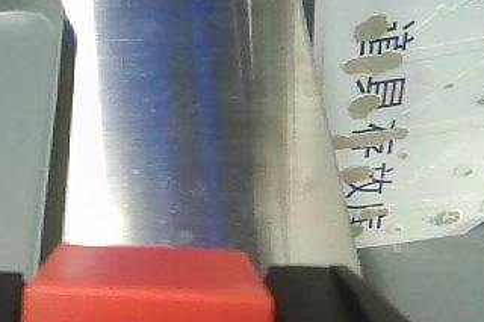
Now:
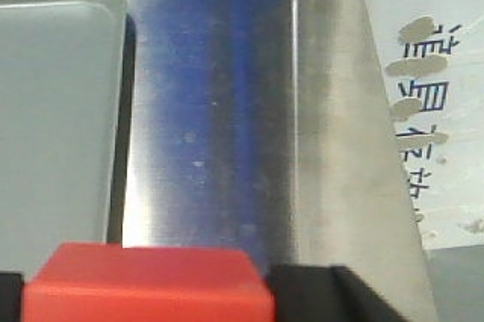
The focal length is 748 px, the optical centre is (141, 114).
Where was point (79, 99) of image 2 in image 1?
[17, 110]
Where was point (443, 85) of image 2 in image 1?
[400, 81]
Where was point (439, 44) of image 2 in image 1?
[394, 41]
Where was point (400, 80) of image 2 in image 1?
[357, 78]
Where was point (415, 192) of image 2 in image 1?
[378, 187]
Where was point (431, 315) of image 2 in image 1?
hidden
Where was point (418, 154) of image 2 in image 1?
[379, 150]
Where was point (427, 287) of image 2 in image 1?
hidden
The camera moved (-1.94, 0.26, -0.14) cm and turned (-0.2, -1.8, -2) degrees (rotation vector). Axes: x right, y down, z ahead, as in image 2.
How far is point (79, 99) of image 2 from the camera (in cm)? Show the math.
Match in image 1: (17, 110)
Lens distortion: small
Corrected for the turn = (17, 110) rotated by (0.2, 1.8, 2) degrees = (41, 104)
Shift in x = 41 − 79 = -38 px
Pixels from centre = 41 − 141 = -100 px
Depth = (focal length × move right − pixels from centre × move ahead) ÷ shift = (748 × (-1.94) − (-100) × (-0.14)) ÷ (-38) = (-1451.12 − 14) ÷ (-38) = -1465.12 ÷ (-38) = 38.6 cm
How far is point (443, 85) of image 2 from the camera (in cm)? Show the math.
Match in image 1: (400, 81)
Lens distortion: small
Corrected for the turn = (400, 81) rotated by (0.2, 1.8, 2) degrees = (428, 88)
Shift in x = 428 − 443 = -15 px
Pixels from centre = 428 − 141 = 287 px
Depth = (focal length × move right − pixels from centre × move ahead) ÷ shift = (748 × (-1.94) − 287 × (-0.14)) ÷ (-15) = (-1451.12 − (-40.18)) ÷ (-15) = -1410.94 ÷ (-15) = 94.1 cm
